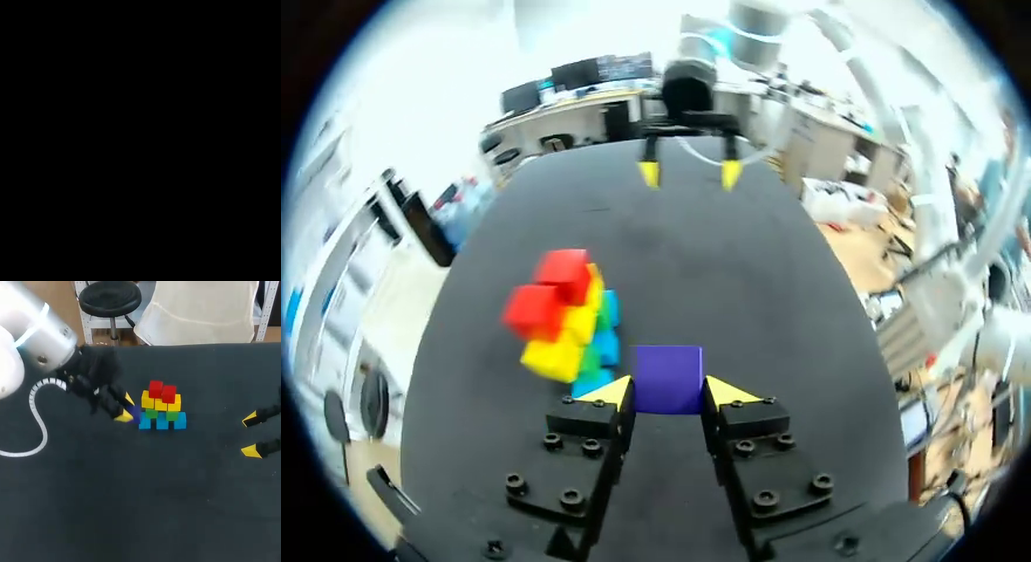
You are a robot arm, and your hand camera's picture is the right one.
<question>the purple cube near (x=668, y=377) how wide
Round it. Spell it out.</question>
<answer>three centimetres</answer>
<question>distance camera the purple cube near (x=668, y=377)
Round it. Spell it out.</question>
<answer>ten centimetres</answer>
